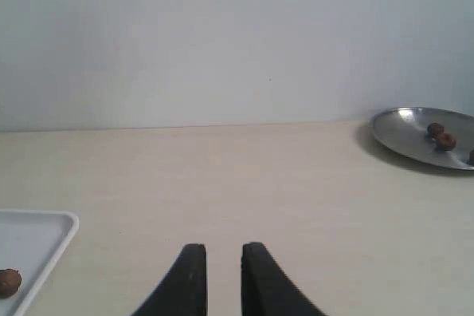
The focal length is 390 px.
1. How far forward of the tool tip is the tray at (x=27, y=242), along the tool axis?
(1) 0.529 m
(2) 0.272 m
2
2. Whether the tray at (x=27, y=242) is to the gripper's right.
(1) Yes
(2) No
2
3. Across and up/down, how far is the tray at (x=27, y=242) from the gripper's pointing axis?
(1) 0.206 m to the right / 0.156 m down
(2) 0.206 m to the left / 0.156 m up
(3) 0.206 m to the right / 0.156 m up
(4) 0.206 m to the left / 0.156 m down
4
